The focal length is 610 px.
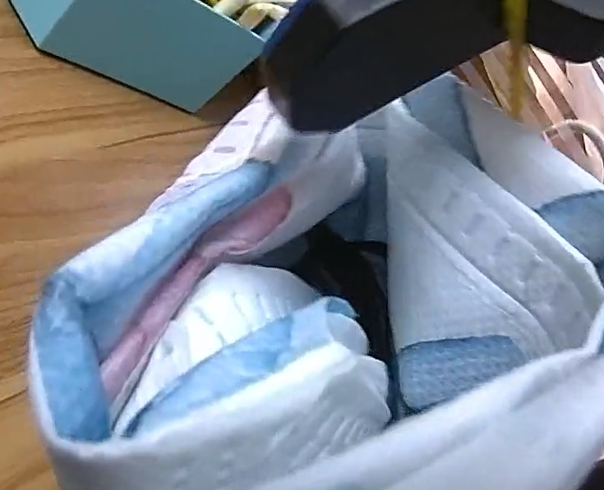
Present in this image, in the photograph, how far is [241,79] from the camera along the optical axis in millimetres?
573

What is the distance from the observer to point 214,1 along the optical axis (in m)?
0.455

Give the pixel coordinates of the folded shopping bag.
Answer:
[316, 396]

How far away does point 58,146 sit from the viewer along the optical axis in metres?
0.360

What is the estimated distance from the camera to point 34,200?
327 millimetres

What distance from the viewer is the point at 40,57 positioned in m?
0.390

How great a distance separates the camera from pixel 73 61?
1.337ft

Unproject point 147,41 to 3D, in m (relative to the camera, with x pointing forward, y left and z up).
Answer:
(0.419, 0.108, 0.150)

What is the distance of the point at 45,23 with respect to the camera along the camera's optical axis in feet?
1.230

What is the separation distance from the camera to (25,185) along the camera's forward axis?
32.6cm
